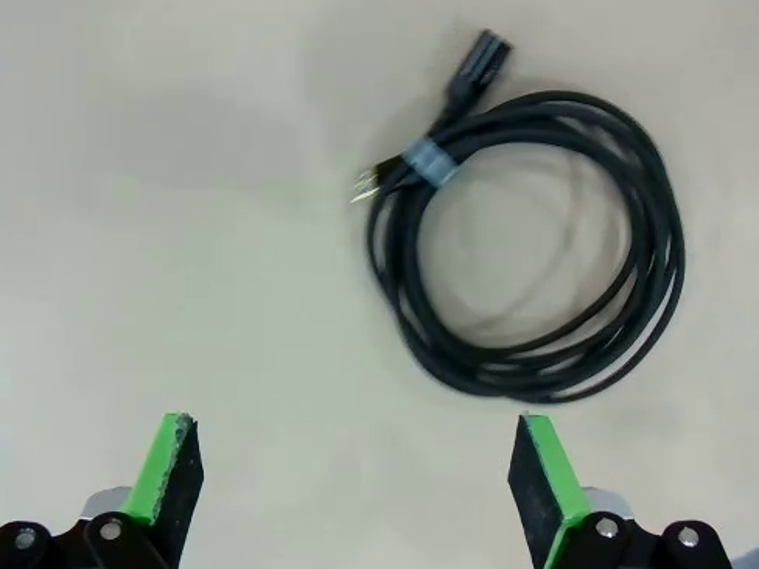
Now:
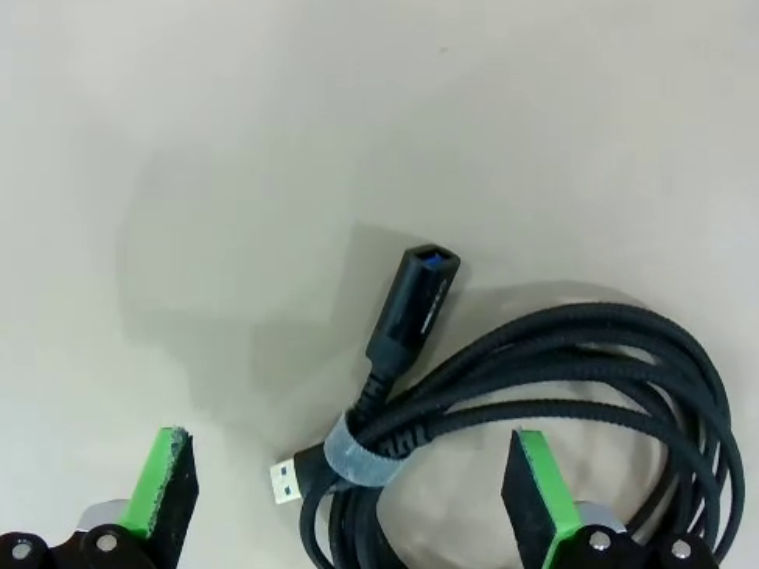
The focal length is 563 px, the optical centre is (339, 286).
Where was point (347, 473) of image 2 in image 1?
[418, 166]
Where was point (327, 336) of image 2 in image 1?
[421, 82]
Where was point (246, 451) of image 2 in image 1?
[340, 161]
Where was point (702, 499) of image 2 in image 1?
[654, 290]
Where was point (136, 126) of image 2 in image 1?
out of view
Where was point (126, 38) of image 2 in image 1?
out of view
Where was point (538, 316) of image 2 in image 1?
[555, 91]
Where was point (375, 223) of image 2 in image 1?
[467, 18]
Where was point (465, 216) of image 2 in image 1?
[520, 27]
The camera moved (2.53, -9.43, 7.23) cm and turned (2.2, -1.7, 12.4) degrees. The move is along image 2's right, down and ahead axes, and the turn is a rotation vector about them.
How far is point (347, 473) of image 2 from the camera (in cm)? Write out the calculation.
Same point in image 1: (418, 166)
Lens distortion: small
With the camera's turn undone = (418, 166) rotated by (-2.2, 1.7, -12.4) degrees = (409, 172)
Disparity in y = 172 - 473 = -301 px
Pixels from centre = 172 - 286 = -114 px
Depth = (focal length * move down - pixels from centre * move ahead) / disparity = (563 * (-9.43) - (-114) * 7.23) / (-301) = (-5309.09 - (-824.22)) / (-301) = -4484.87 / (-301) = 14.9 cm
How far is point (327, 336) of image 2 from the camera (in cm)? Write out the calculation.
Same point in image 1: (421, 82)
Lens distortion: too large to triangulate
Depth by eye ≈ 14.9 cm
